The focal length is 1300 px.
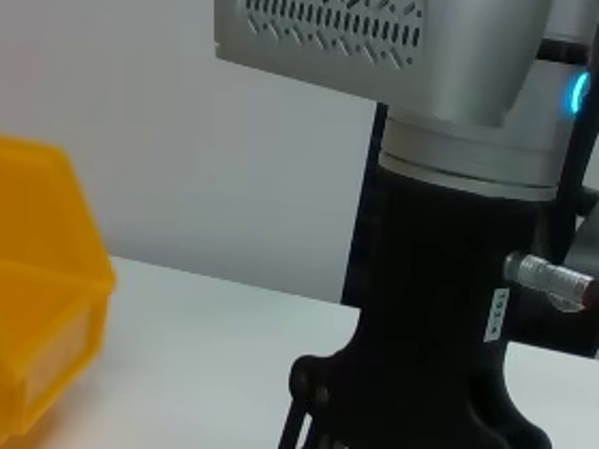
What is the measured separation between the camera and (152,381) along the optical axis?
0.663m

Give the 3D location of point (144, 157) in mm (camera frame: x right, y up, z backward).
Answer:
(-104, 45, -871)

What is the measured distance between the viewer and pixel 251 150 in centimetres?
86.8

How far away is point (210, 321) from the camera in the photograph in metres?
0.767

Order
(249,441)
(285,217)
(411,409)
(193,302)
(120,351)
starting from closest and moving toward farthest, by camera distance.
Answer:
1. (411,409)
2. (249,441)
3. (120,351)
4. (193,302)
5. (285,217)

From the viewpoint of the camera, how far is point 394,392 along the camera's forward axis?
38.6cm

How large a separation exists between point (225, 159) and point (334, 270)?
0.106 meters

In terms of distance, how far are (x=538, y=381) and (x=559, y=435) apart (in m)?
0.077

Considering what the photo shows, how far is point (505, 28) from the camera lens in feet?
1.047

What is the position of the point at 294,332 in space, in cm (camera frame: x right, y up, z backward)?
(-0.3, -6.4, -77.1)

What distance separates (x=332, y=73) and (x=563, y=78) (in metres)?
0.063

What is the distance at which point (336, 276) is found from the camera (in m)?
0.887

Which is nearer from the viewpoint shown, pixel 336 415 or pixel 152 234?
pixel 336 415

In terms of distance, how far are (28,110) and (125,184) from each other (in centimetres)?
8.1

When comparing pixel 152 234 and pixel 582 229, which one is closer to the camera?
pixel 152 234

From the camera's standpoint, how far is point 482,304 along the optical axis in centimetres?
37.1

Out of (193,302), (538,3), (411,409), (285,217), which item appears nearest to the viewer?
(538,3)

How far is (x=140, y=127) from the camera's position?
86.6 centimetres

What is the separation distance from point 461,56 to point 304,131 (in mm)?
546

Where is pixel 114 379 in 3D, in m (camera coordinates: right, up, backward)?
(-0.094, -0.079, -0.658)

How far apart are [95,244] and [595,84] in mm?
1186

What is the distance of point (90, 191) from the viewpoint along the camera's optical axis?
879 mm

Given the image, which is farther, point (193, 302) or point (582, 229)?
point (582, 229)
